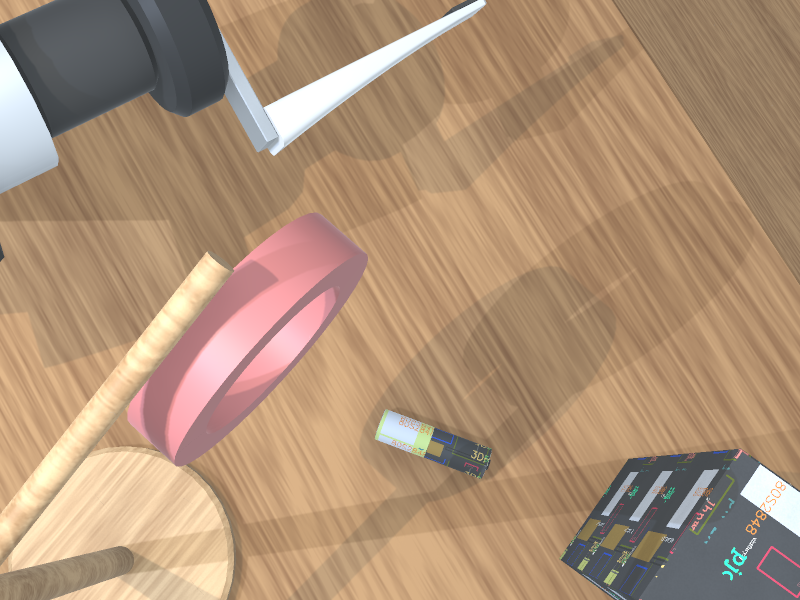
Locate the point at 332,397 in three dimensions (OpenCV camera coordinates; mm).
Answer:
(-39, 57, 656)

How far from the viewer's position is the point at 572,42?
69.0 centimetres

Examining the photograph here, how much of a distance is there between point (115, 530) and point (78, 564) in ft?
0.339

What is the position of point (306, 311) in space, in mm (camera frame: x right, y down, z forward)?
(-39, 5, 470)

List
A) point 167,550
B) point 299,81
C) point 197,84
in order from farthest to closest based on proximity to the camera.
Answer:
point 299,81 → point 167,550 → point 197,84

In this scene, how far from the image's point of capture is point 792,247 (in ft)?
4.805

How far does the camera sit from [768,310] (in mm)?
664

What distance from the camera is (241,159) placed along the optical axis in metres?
0.679

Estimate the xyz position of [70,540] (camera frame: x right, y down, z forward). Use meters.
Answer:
(-0.184, 0.135, 0.630)

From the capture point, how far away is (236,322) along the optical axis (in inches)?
15.16

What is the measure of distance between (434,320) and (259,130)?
21.7cm

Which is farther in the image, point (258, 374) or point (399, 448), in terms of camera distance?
point (399, 448)

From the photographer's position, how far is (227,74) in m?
0.473

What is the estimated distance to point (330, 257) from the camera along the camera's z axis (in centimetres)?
40.7

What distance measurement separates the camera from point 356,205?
0.674 metres

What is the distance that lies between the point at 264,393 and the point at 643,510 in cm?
18.4

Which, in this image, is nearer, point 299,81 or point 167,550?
point 167,550

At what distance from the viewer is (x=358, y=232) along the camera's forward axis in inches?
26.45

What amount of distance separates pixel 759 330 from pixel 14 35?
0.441 m

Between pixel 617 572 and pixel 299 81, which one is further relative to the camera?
pixel 299 81

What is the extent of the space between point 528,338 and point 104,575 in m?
0.269

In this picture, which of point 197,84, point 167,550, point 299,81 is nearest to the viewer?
point 197,84

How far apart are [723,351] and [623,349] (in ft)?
0.192
